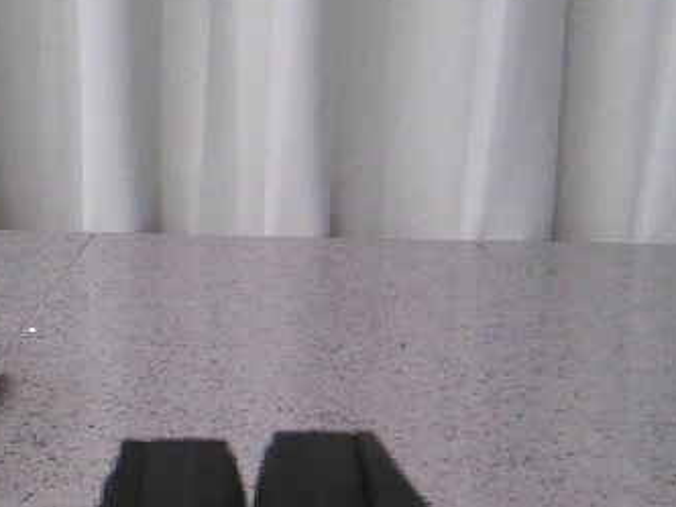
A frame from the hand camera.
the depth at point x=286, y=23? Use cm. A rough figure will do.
About 70 cm
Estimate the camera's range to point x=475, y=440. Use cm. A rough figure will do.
About 43 cm
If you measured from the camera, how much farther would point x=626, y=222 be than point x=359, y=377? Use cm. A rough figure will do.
About 27 cm
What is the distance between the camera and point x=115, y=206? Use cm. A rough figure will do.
About 73 cm
